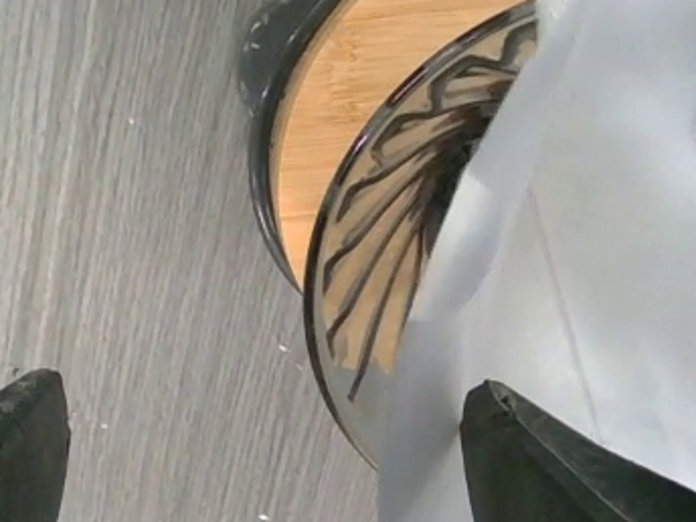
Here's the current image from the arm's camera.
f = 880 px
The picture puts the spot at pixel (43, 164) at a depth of 27.9 centimeters.
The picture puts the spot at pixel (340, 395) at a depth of 16.5 centimeters.
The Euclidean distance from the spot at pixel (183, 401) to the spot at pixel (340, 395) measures 17.2 centimeters.
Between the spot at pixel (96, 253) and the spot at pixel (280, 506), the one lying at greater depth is the spot at pixel (280, 506).
